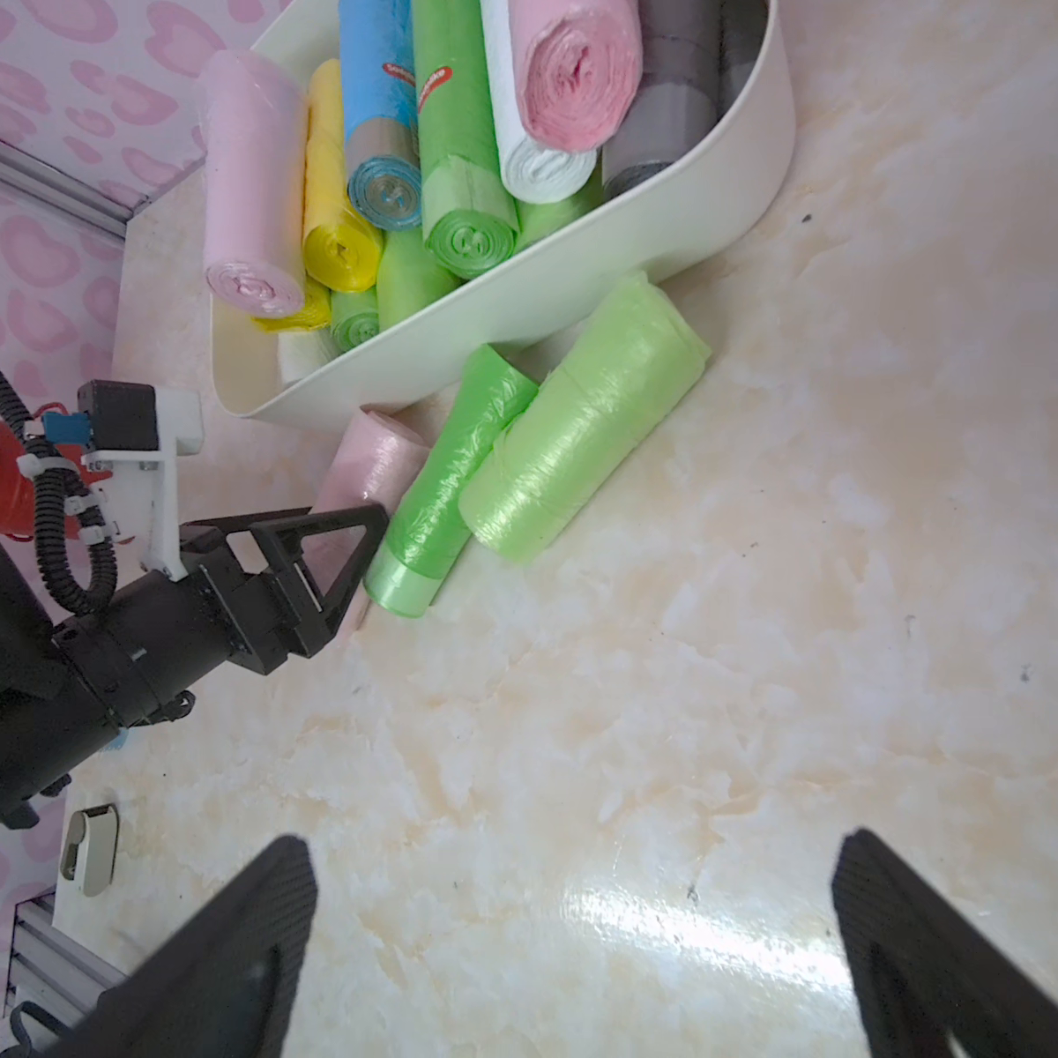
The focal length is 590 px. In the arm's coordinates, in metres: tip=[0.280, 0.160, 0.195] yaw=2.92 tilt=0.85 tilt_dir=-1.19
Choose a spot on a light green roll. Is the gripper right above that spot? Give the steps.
Light green roll: pixel (575, 439)
Spot straight below the gripper: (802, 743)
Offset right in the image ≈ -0.080 m
Offset up in the image ≈ 0.124 m
Image right, in the arm's axes = (cos(yaw), sin(yaw)) = (cos(2.92), sin(2.92)) = (-0.976, 0.220)
Image up, in the arm's axes = (-sin(yaw), cos(yaw)) = (-0.220, -0.976)
Move = offset right · image right + offset up · image up = -0.080 · (-0.976, 0.220) + 0.124 · (-0.220, -0.976) = (0.051, -0.139) m
New position = tip + move = (0.280, 0.160) + (0.051, -0.139) = (0.331, 0.021) m
Distance to move = √(0.051² + (-0.139)²) = 0.148 m
Lined up (within 0.02 m)? 0.148 ≥ 0.02, so no
